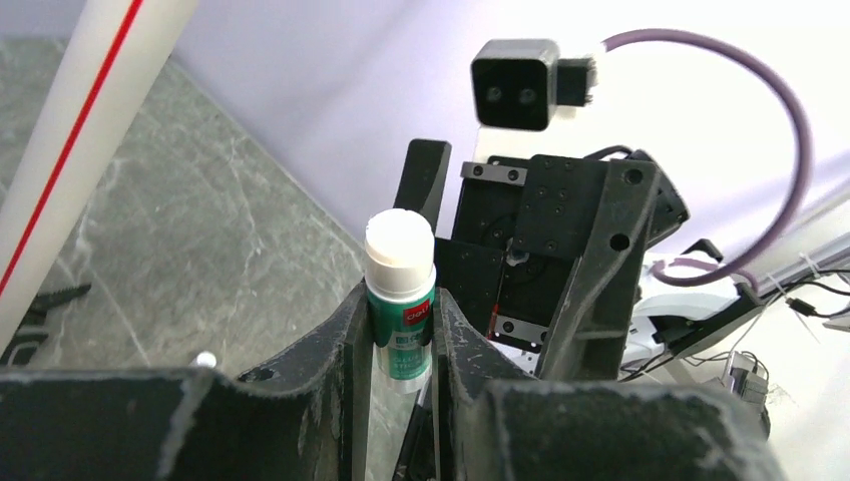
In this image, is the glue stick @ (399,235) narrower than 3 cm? yes
